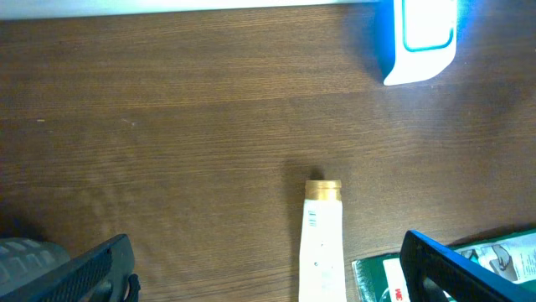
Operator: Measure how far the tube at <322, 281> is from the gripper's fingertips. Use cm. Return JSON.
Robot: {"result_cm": 29.8}
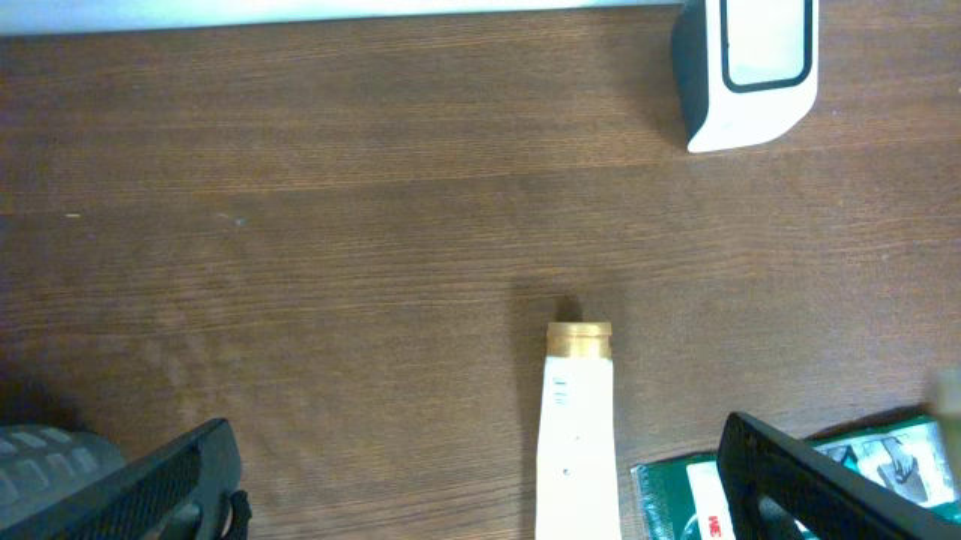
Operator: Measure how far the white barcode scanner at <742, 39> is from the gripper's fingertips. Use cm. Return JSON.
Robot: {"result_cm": 38.4}
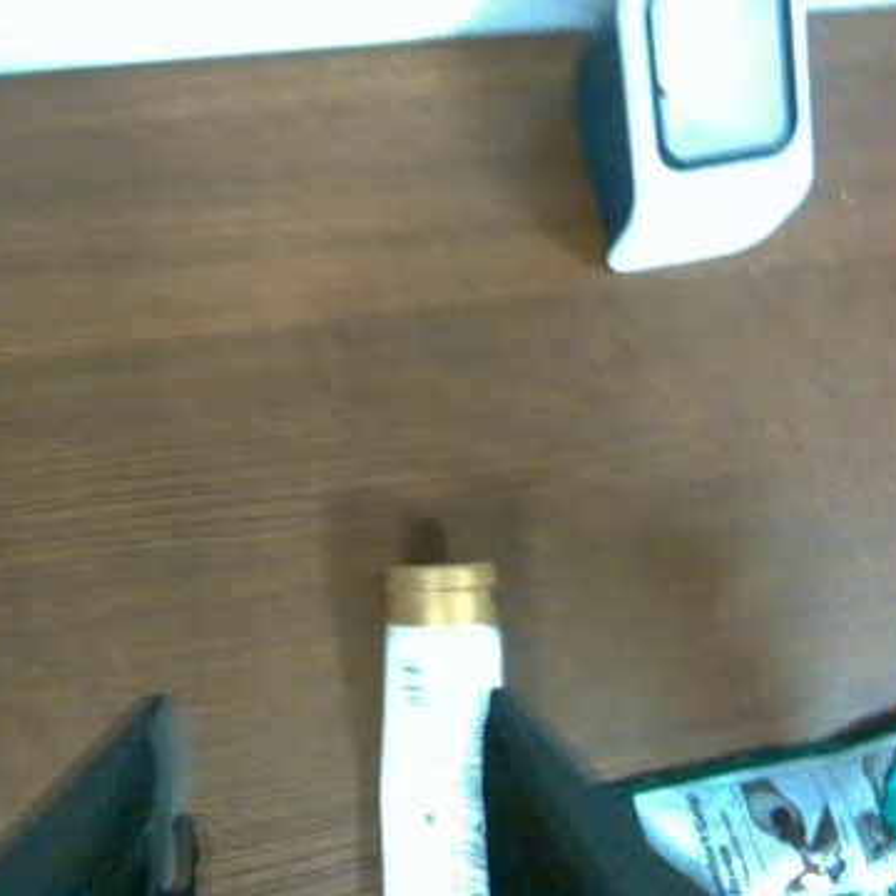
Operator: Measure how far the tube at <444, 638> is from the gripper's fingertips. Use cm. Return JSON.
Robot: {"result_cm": 26.0}
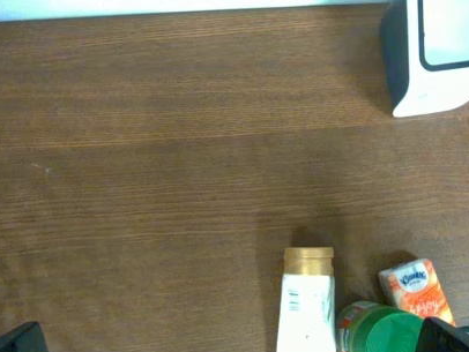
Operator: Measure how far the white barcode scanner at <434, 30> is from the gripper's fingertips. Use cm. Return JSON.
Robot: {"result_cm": 38.4}
